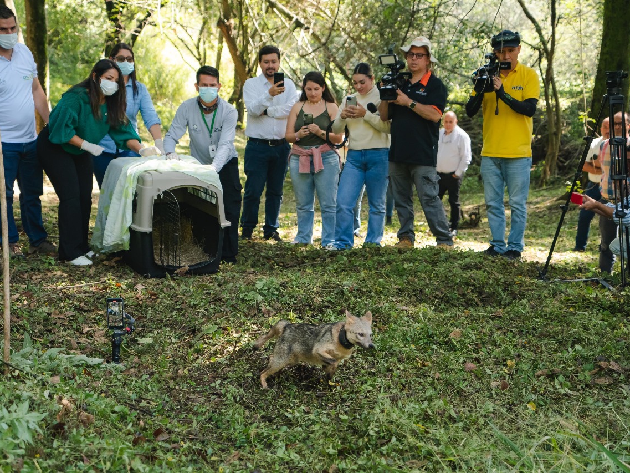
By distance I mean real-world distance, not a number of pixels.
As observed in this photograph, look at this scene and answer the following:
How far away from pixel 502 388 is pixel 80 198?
449 cm

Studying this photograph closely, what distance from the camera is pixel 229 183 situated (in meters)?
6.97

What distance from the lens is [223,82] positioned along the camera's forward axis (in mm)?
22467

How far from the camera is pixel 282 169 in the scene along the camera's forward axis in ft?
26.5

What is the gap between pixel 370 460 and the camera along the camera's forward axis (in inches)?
129

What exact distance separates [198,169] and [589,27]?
24.0m

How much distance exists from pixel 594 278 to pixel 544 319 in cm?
123

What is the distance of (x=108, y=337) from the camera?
4734 mm

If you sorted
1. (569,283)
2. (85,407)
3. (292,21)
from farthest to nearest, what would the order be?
(292,21)
(569,283)
(85,407)

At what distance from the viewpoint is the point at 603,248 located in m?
6.84

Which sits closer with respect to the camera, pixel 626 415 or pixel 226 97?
pixel 626 415

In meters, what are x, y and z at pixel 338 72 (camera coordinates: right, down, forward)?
(0.50, -3.44, 13.51)

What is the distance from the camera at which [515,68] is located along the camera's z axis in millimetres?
7012

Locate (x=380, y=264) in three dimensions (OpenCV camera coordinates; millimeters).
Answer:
(659, 285, 6507)

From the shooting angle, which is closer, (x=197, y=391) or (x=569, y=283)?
(x=197, y=391)

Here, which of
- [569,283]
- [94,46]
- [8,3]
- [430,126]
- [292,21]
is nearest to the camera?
[569,283]

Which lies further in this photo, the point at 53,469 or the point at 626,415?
the point at 626,415

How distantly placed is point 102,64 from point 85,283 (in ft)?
7.22

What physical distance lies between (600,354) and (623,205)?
159cm

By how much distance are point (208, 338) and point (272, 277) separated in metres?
1.20

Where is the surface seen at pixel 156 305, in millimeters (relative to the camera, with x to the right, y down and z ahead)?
(-1301, 569, 5275)

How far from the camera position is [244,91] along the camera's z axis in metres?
7.93

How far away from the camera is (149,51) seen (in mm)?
24465
